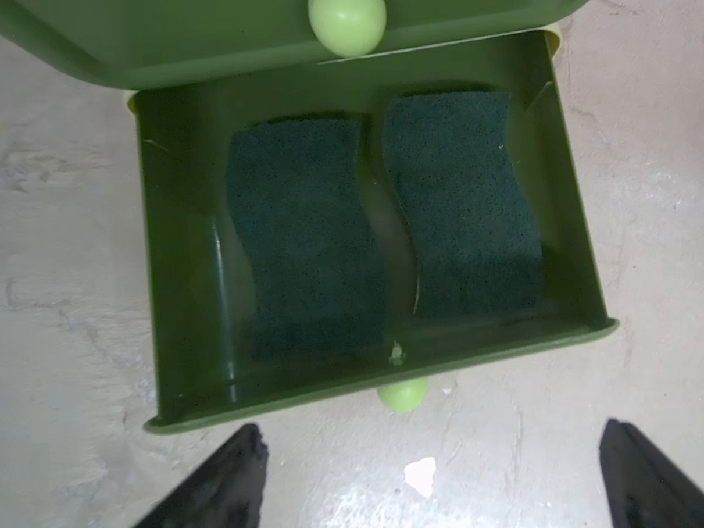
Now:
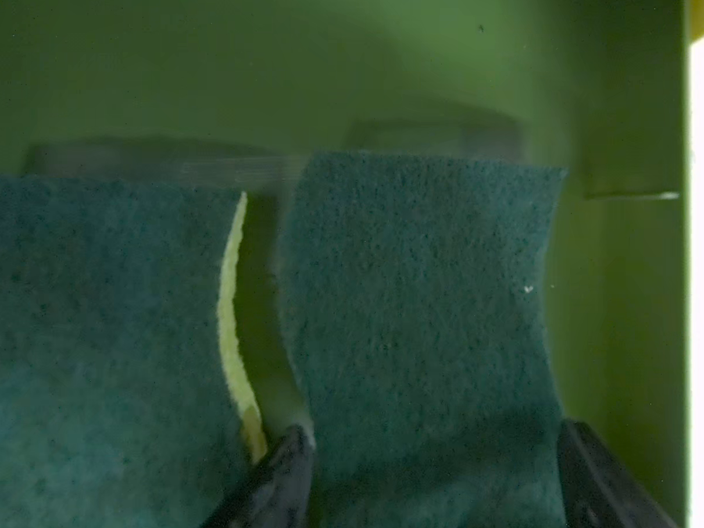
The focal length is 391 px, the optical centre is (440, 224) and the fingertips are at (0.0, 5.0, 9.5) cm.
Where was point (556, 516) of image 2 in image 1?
[533, 255]
